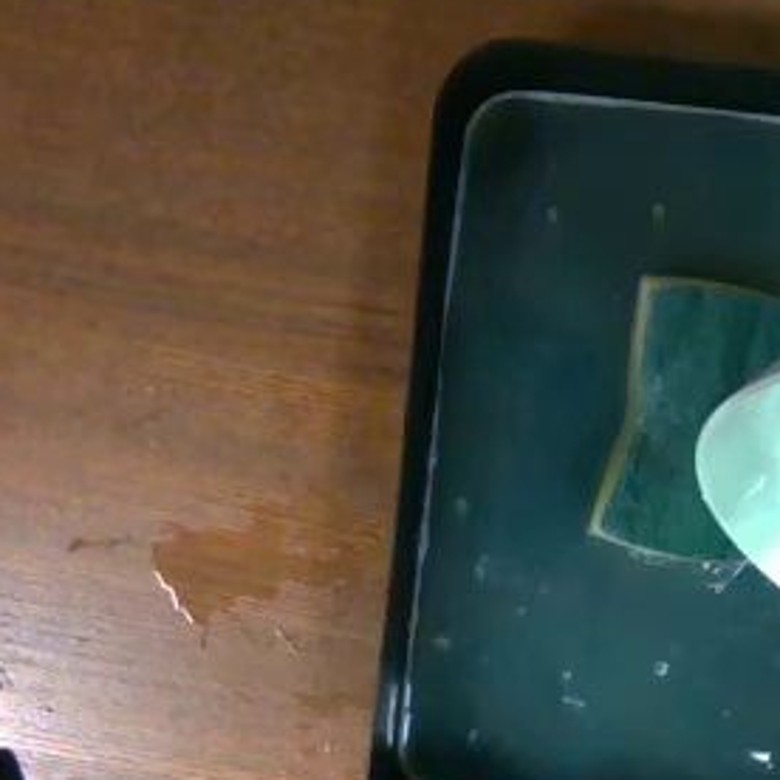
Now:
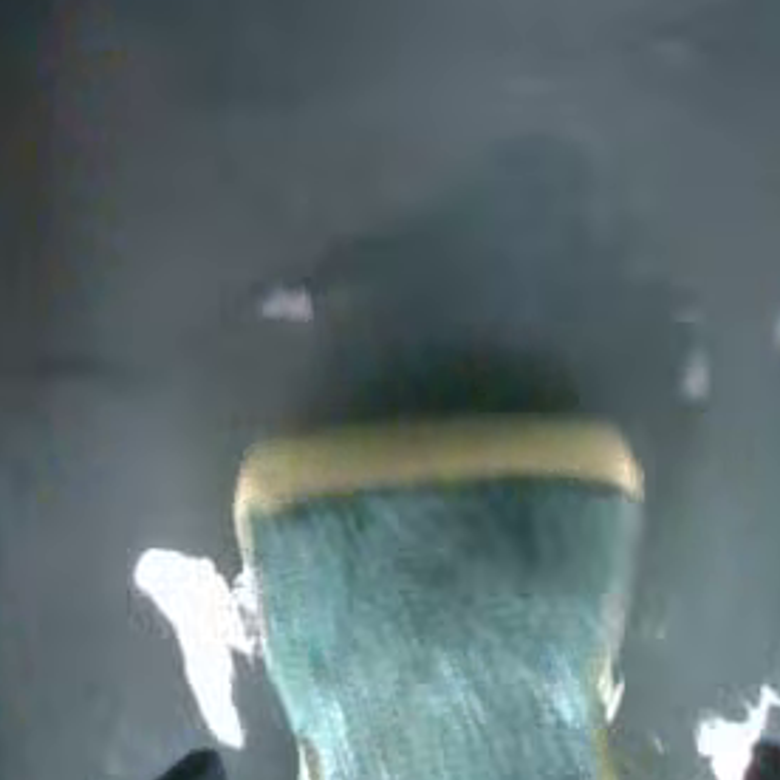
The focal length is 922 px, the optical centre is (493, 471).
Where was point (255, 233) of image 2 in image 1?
[601, 252]
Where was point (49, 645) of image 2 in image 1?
[480, 415]
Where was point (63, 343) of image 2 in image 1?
[515, 287]
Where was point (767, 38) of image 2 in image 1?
out of view
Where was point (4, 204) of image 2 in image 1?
[504, 229]
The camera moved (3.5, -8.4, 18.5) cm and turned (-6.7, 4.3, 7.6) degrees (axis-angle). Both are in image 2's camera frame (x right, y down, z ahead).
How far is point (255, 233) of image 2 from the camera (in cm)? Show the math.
In image 1: (601, 252)
Lens distortion: small
With the camera's turn undone = (601, 252) rotated by (6.7, -4.3, -7.6) degrees = (496, 128)
Shift in x = 496 - 255 = 241 px
Pixels from centre = 496 - 493 = 3 px
Depth = (focal length × move right - pixels from centre × move ahead) / shift = (922 × 3.5 - 3 × 18.5) / 241 = (3227 - 55.5) / 241 = 3171.5 / 241 = 13.2 cm
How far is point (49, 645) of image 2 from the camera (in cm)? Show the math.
In image 1: (480, 415)
Lens distortion: small
With the camera's turn undone = (480, 415) rotated by (6.7, -4.3, -7.6) degrees = (395, 312)
Shift in x = 395 - 49 = 346 px
Pixels from centre = 395 - 493 = -98 px
Depth = (focal length × move right - pixels from centre × move ahead) / shift = (922 × 3.5 - (-98) × 18.5) / 346 = (3227 - (-1813)) / 346 = 5040 / 346 = 14.6 cm
